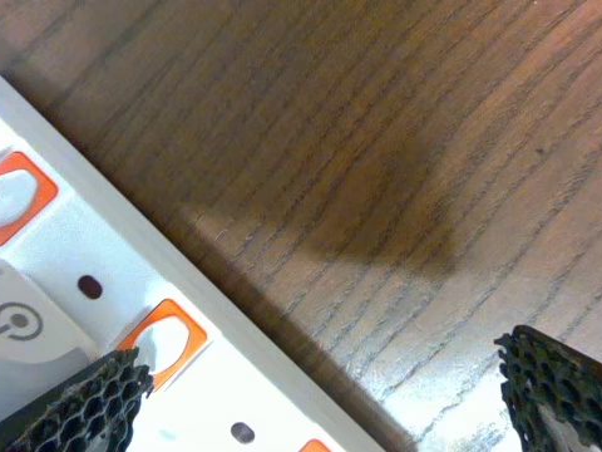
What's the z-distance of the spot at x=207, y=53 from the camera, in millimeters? around 111 millimeters
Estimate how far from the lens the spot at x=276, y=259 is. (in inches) around 4.7 inches
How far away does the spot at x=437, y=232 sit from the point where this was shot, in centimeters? around 11.3 centimeters
